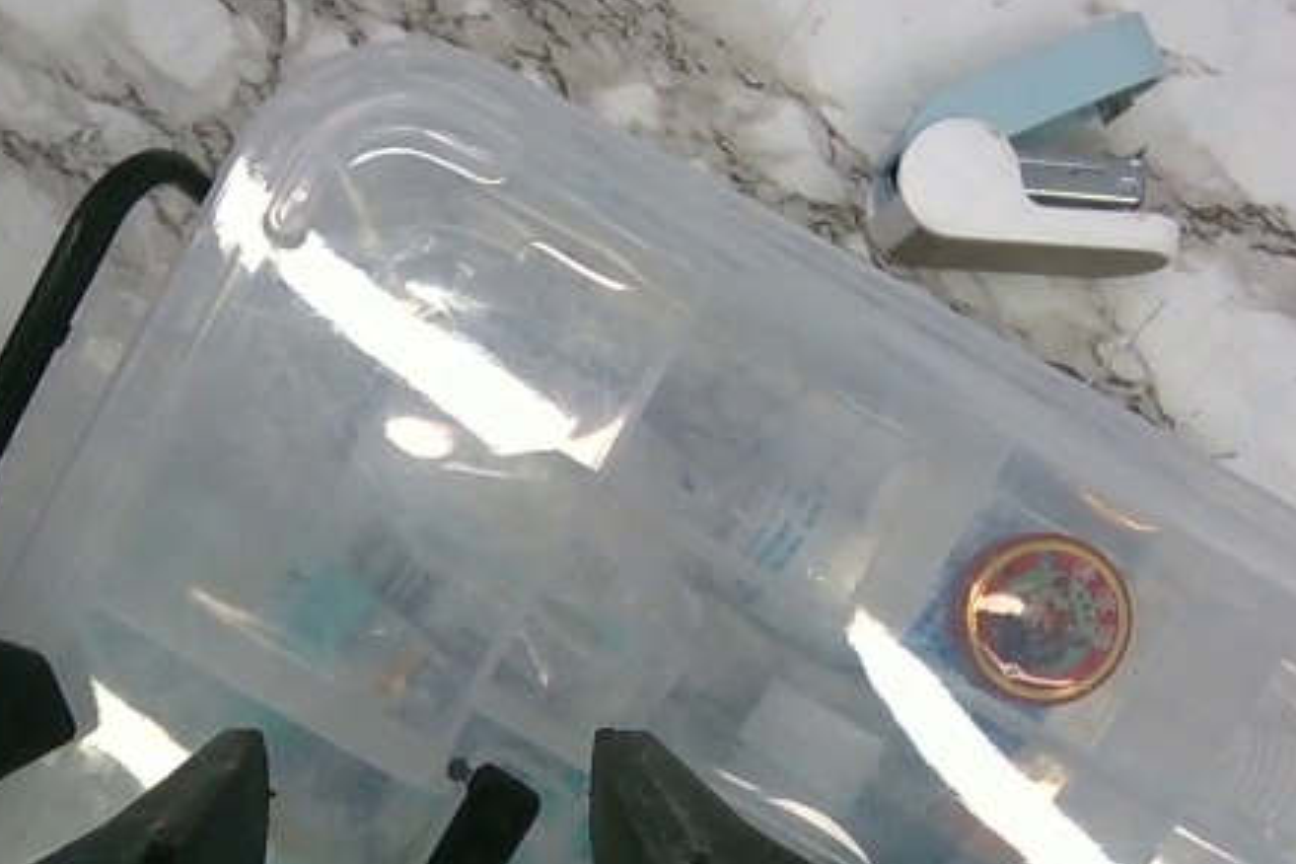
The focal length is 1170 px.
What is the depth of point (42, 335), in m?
0.280
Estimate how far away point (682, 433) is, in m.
0.152
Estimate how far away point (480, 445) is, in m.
0.153
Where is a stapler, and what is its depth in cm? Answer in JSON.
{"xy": [980, 187], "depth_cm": 24.8}
